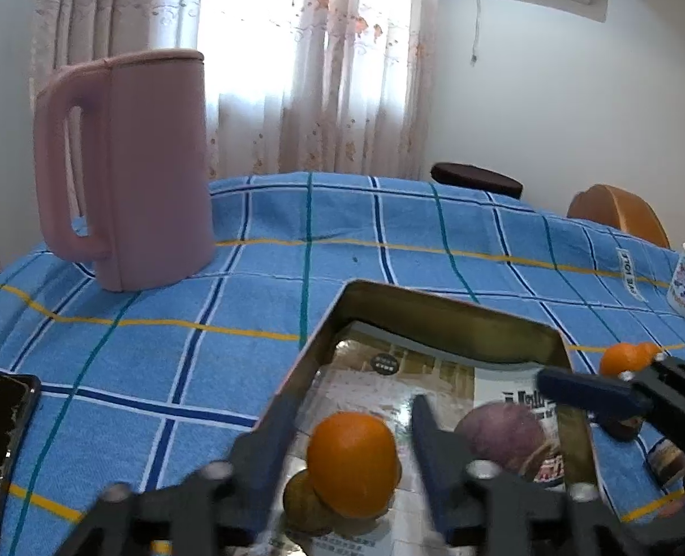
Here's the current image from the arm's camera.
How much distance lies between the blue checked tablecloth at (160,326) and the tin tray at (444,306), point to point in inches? 8.0in.
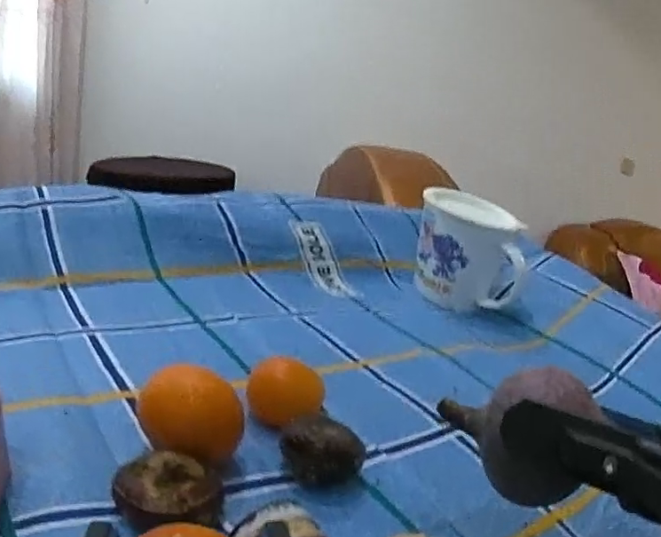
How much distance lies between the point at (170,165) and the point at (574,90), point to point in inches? 83.8in.
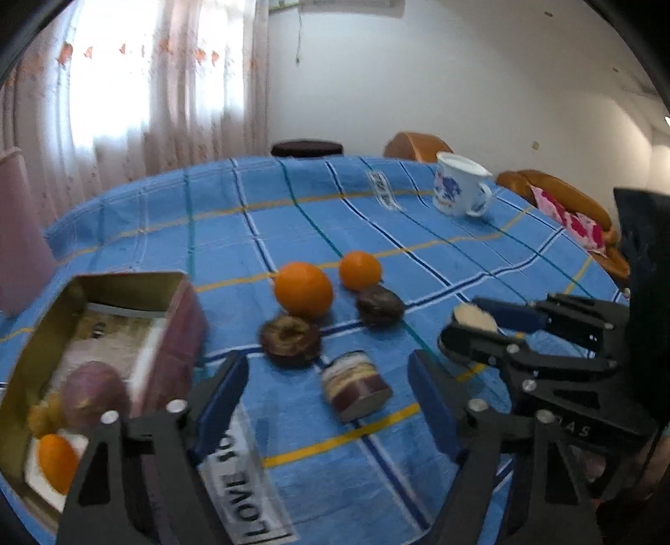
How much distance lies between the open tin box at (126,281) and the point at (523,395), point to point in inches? 10.4in.
